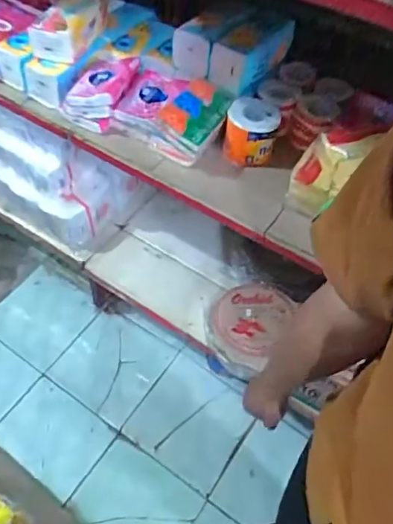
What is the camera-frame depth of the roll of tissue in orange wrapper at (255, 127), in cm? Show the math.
Opposite edges: (251, 96), (251, 166)
True size across the line of sight ≈ 13.5 cm
Apparent size = 166 - 96 = 70 px
Focal length ≈ 490 px
Distance from the camera = focal length * true size / apparent size = 490 * 13.5 / 70 = 94.5 cm
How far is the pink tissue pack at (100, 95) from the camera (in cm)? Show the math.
Opposite edges: (133, 57), (94, 132)
True size across the line of sight ≈ 17.7 cm
Apparent size = sqrt((133 - 94)^2 + (132 - 57)^2) = 85 px
Distance from the camera = focal length * true size / apparent size = 490 * 17.7 / 85 = 102.0 cm
